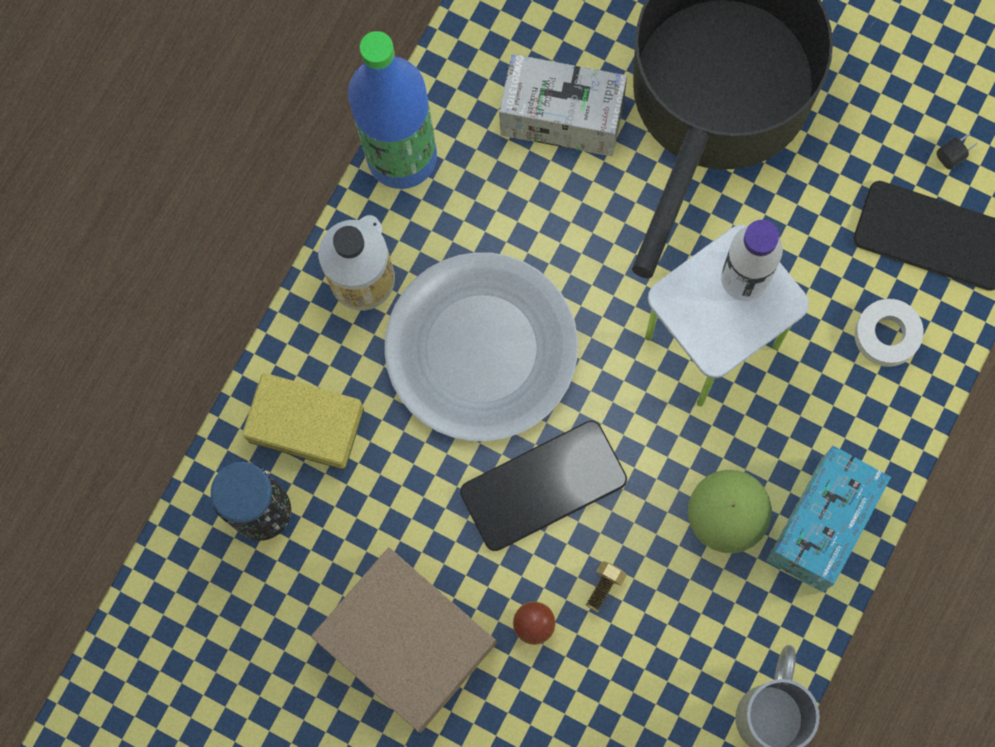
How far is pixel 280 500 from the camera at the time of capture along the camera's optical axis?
1.805m

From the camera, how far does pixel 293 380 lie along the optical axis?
1.916 m

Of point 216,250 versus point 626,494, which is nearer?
point 626,494

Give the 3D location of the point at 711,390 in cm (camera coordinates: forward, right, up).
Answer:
(190.2, 22.2, -1.8)

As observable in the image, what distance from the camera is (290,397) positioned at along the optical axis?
187.3 cm

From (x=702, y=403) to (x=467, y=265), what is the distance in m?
0.285

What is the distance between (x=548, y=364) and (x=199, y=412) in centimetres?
82.7

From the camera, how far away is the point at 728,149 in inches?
74.19

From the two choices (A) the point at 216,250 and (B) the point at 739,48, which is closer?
(B) the point at 739,48

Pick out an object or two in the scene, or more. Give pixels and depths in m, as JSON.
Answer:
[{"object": "phone", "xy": [543, 485], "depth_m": 1.877}, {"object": "plug", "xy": [953, 153], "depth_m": 1.923}]

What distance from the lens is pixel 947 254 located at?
1918 millimetres

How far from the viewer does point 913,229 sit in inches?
75.77

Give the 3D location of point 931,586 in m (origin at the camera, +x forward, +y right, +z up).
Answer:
(2.501, 0.592, -0.290)

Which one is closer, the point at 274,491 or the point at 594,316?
the point at 274,491

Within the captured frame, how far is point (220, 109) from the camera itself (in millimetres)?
2674

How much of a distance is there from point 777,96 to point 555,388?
0.399 metres

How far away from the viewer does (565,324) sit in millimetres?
1907

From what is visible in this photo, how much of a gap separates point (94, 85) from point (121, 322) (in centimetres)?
36.2
